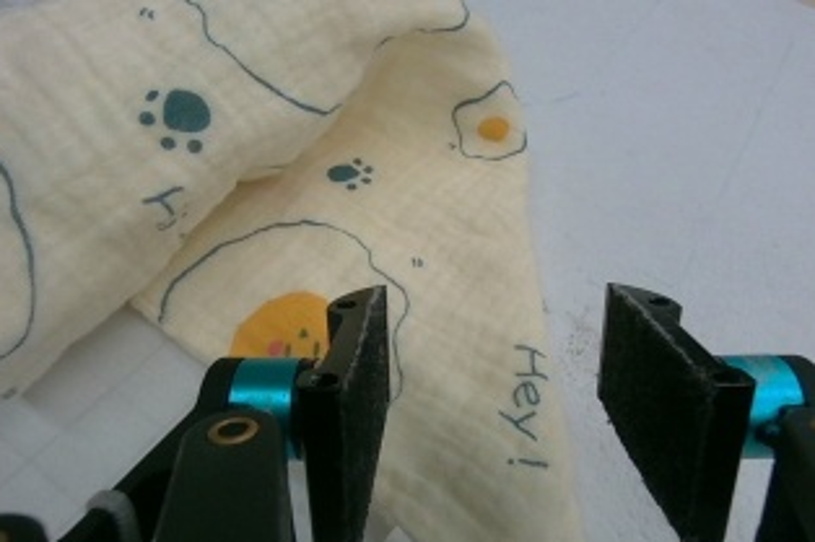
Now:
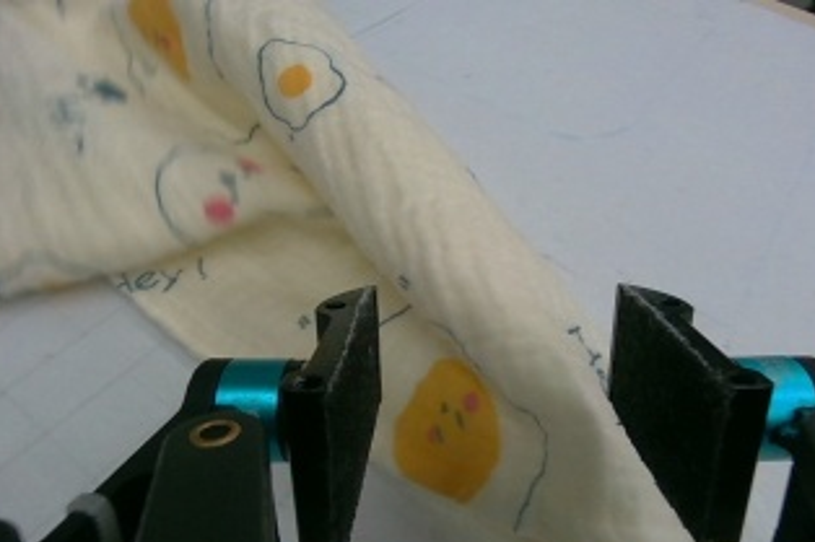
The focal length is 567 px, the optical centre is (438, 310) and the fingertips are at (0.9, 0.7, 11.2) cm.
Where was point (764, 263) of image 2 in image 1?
[711, 225]
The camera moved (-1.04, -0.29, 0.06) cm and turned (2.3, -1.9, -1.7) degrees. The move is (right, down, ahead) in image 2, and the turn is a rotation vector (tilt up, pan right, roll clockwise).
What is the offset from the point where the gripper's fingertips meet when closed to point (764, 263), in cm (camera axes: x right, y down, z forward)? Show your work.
In image 1: (711, 225)
Lens distortion: small
Corrected for the turn = (711, 225) rotated by (-2.3, 1.9, 1.7) degrees = (735, 255)
Disparity in x = 735 - 764 = -29 px
Pixels from centre = 735 - 438 = 297 px
Depth = (focal length * move right - pixels from centre * move ahead) / disparity = (567 * (-1.04) - 297 * 0.06) / (-29) = (-589.68 - 17.82) / (-29) = -607.5 / (-29) = 20.9 cm
Right of the camera = (x - centre x) * depth / focal length = (764 - 438) * 20.9 / 567 = 12.0 cm
Down from the camera = (y - centre y) * depth / focal length = (263 - 310) * 20.9 / 567 = -1.7 cm
Offset = (right, down, depth) - fingertips = (12.0, -1.7, 20.9) - (0.9, 0.7, 11.2) = (11.1, -2.4, 9.7) cm
Would the fingertips close on that exact spot? no
